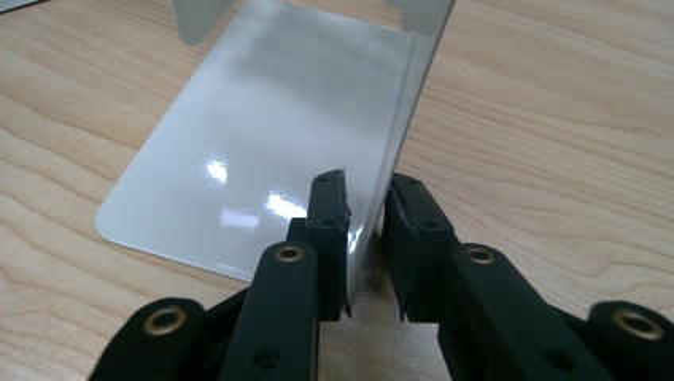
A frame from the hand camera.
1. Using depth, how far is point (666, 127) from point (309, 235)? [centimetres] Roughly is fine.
17 centimetres
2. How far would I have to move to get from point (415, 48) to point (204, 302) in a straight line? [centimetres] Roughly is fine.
14 centimetres
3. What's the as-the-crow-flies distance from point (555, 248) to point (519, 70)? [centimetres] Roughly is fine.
9 centimetres
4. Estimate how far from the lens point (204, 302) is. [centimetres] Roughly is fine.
10 centimetres
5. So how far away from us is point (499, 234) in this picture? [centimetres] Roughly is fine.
12 centimetres
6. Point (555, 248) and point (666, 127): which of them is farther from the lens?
point (666, 127)
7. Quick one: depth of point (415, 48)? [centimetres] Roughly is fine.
16 centimetres
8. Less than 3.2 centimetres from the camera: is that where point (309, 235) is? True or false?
false
